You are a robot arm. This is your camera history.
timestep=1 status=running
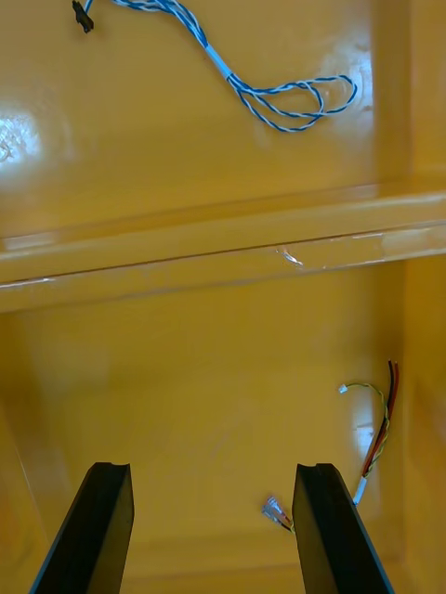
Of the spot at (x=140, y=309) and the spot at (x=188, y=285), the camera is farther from the spot at (x=140, y=309).
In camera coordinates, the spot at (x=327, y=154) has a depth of 22.5 cm.
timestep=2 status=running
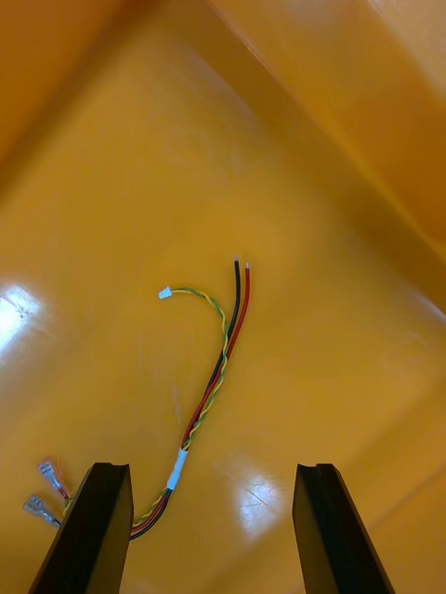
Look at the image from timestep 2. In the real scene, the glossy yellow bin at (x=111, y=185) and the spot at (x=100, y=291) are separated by 4.8 cm, point to point.
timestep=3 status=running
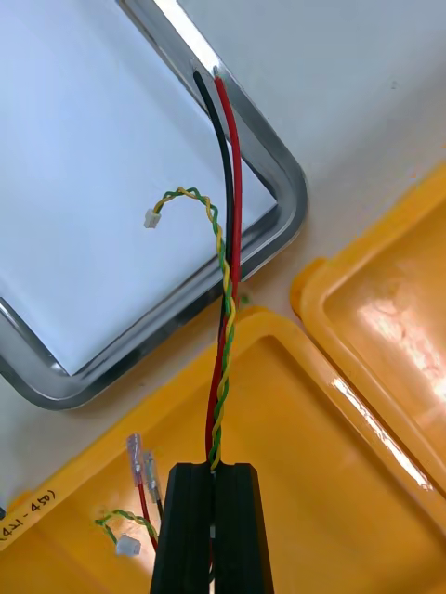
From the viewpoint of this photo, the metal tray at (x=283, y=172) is 24.5 cm away.
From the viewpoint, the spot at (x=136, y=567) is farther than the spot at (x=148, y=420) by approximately 8.8 cm.
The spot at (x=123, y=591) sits 32.7 cm from the camera.
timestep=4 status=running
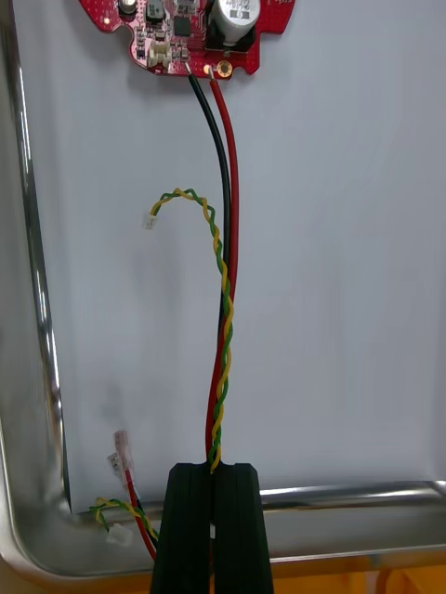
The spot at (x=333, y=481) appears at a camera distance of 19.5 cm.
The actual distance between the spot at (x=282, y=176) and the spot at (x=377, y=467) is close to 16.0 cm.
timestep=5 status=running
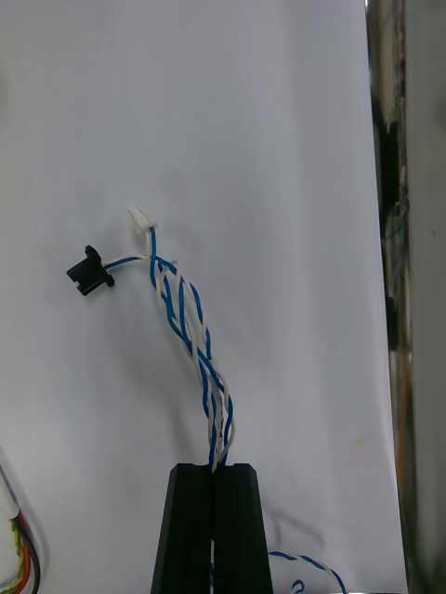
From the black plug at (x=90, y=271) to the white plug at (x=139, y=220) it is 2.2 cm.
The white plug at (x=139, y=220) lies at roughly 11.1 cm from the camera.
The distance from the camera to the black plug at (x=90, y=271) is 11.3 cm.
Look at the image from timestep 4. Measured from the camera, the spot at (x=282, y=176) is 16.1 cm away.
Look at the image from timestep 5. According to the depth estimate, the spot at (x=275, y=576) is 14.8 cm from the camera.
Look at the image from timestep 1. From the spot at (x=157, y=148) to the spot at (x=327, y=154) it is 10.5 cm.
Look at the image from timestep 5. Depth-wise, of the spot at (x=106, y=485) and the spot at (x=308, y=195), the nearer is the spot at (x=308, y=195).
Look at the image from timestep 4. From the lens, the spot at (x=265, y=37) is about 14.9 cm away.
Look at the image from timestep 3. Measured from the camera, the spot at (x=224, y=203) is 27.5 cm away.
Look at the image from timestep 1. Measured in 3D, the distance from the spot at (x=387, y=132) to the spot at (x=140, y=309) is 19.3 cm.
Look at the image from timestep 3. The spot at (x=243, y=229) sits 27.7 cm from the camera.
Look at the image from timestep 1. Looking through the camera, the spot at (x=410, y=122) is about 21.8 cm away.
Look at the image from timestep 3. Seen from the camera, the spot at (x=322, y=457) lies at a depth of 30.9 cm.
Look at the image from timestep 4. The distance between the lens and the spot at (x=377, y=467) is 19.5 cm.
